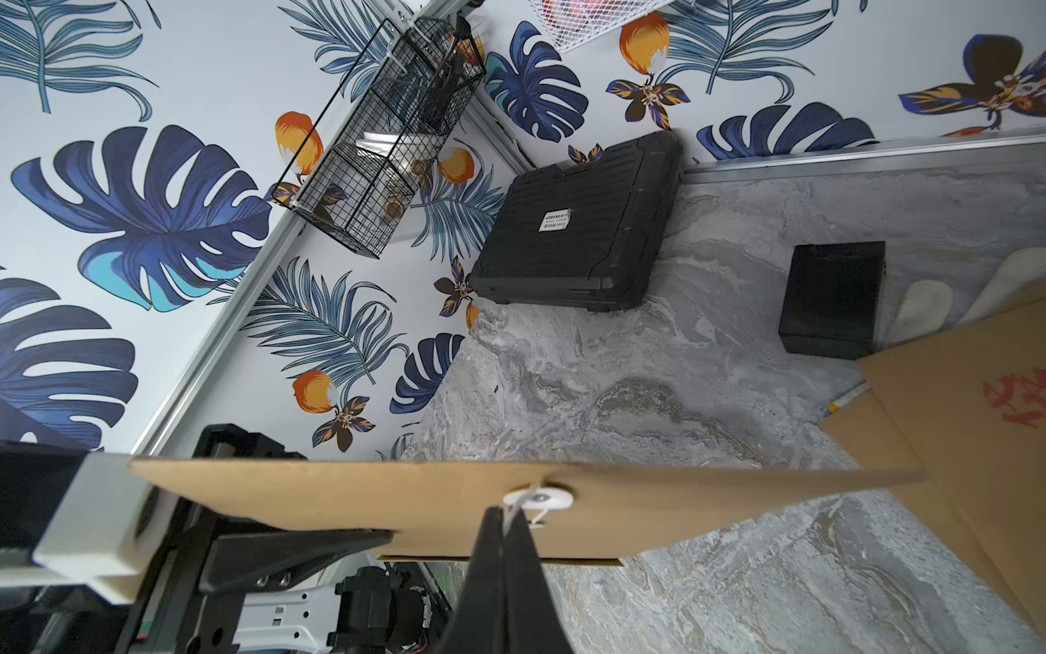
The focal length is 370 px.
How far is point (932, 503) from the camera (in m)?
0.287
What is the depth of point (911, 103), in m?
0.401
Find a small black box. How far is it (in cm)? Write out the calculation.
Position in the image: (837, 273)
Edges: (823, 356), (840, 243)
Size in pixels = sqrt((840 - 823)^2 + (356 - 243)^2) = 114 px
Actual size: about 10.9 cm
Distance = focal length * actual size / size in pixels = 370 * 10.9 / 114 = 35.4 cm
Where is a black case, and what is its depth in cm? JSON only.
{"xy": [586, 264], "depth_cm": 55.8}
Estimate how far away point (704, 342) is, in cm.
46.5
